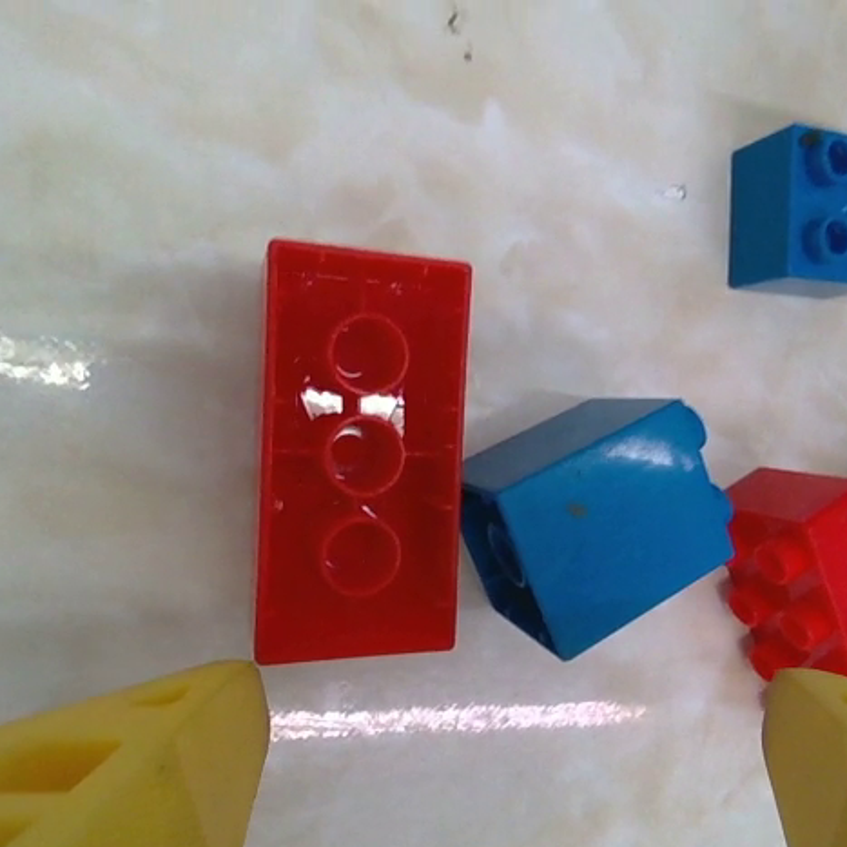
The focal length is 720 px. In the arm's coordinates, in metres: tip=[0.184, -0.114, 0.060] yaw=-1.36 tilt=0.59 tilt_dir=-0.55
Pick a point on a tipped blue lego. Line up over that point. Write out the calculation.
Tipped blue lego: pixel (586, 526)
Where the gripper would land: (449, 642)
Gap right in the picture ≈ 0.020 m
Gap up in the picture ≈ 0.019 m
Picture right, in the arm's axes = (cos(yaw), sin(yaw)) = (cos(-1.36), sin(-1.36)) = (0.209, -0.978)
Picture up, in the arm's axes = (-sin(yaw), cos(yaw)) = (0.978, 0.209)
Move = gap right · picture right + gap up · picture up = 0.020 · (0.209, -0.978) + 0.019 · (0.978, 0.209) = (0.023, -0.016) m
Goal = tip + move = (0.184, -0.114) + (0.023, -0.016) = (0.207, -0.130) m
Distance to move = √(0.023² + (-0.016)²) = 0.028 m
Lined up to begin with (within 0.02 m)? 0.028 ≥ 0.02, so no
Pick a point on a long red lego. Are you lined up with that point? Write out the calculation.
Long red lego: pixel (361, 474)
Where the gripper would land: (449, 642)
Gap right in the picture ≈ -0.014 m
Gap up in the picture ≈ 0.029 m
Picture right, in the arm's axes = (cos(yaw), sin(yaw)) = (cos(-1.36), sin(-1.36)) = (0.209, -0.978)
Picture up, in the arm's axes = (-sin(yaw), cos(yaw)) = (0.978, 0.209)
Move = gap right · picture right + gap up · picture up = -0.014 · (0.209, -0.978) + 0.029 · (0.978, 0.209) = (0.025, 0.020) m
Goal = tip + move = (0.184, -0.114) + (0.025, 0.020) = (0.209, -0.094) m
Distance to move = √(0.025² + 0.020²) = 0.032 m
Lined up (within 0.02 m)? 0.032 ≥ 0.02, so no
